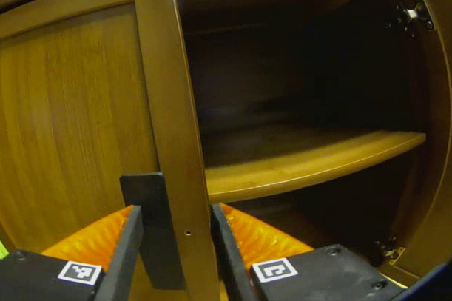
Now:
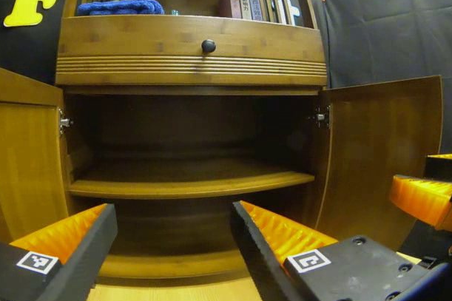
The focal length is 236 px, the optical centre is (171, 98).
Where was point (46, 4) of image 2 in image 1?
out of view
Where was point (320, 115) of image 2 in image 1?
[410, 12]
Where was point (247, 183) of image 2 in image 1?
[307, 163]
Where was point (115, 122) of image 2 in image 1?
hidden
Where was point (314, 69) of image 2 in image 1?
out of view
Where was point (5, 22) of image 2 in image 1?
out of view
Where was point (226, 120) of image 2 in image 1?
[256, 72]
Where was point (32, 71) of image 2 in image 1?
hidden
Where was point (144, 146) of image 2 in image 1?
hidden
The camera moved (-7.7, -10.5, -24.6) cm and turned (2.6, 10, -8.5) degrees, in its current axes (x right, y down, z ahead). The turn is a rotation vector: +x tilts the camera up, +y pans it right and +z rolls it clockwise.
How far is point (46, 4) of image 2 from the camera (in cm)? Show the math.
In image 1: out of view, so can't triangulate
Depth by eye ≈ 82.6 cm
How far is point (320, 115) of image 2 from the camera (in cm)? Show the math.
In image 1: (410, 12)
Lens distortion: too large to triangulate
Depth by eye ≈ 41.9 cm
